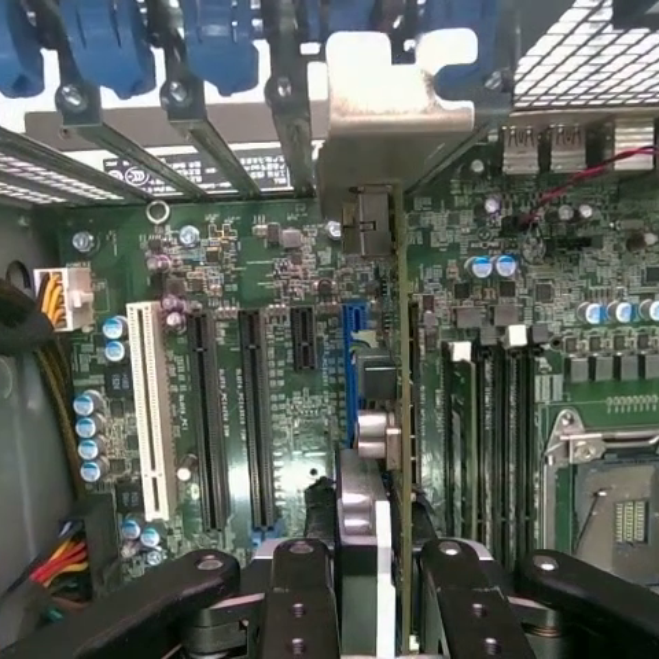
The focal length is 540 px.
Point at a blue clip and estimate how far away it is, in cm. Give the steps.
Location: (105, 47)
Edges: (73, 55), (144, 35)
Size in pixels = √((144 − 73)² + (55 − 35)²) = 74 px
Actual size ≈ 1.2 cm
Distance = focal length × actual size ÷ size in pixels = 540 × 1.2 ÷ 74 = 8.8 cm
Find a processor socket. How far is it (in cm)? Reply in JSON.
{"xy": [625, 501], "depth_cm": 22.9}
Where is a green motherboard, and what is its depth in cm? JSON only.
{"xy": [297, 275], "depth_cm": 21.6}
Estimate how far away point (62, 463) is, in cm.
21.8
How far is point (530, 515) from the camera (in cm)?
22.6
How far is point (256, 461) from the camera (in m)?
0.22
